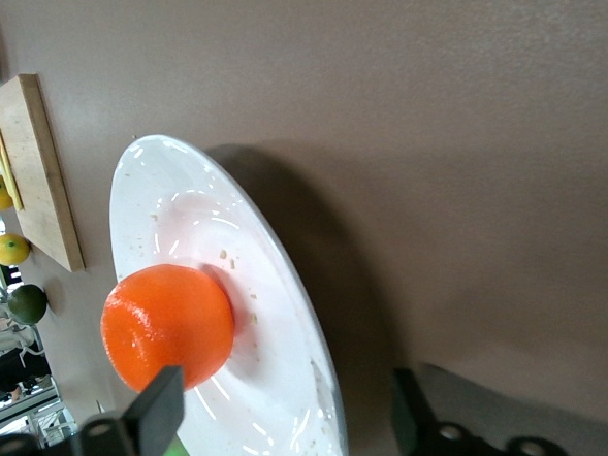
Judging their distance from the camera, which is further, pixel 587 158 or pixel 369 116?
pixel 369 116

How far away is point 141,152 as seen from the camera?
0.206 meters

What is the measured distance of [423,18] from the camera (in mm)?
114

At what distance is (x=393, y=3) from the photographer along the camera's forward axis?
0.395ft

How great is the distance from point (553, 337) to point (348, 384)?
97 mm

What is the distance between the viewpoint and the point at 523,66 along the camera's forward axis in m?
0.098

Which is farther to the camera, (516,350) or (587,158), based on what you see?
(516,350)

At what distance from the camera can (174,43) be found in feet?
0.719

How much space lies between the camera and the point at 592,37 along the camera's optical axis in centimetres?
8.7

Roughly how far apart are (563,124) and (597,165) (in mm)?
13

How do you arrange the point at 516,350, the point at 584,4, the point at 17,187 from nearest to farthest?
the point at 584,4, the point at 516,350, the point at 17,187

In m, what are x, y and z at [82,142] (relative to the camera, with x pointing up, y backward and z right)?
(0.082, -0.389, -0.213)

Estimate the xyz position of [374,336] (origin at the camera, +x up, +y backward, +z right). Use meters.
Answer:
(-0.044, -0.160, 0.028)

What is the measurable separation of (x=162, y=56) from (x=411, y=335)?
203 millimetres

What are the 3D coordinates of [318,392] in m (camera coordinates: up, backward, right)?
(-0.059, -0.142, 0.005)

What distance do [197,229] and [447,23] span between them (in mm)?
162

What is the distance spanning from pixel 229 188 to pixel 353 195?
0.046m

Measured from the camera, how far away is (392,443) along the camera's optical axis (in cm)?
16.8

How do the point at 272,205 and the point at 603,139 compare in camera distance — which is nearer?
the point at 603,139

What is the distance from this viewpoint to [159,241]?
251mm

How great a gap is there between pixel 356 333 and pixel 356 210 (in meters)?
0.054

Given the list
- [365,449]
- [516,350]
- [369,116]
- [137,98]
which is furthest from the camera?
[137,98]

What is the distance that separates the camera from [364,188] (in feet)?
0.477
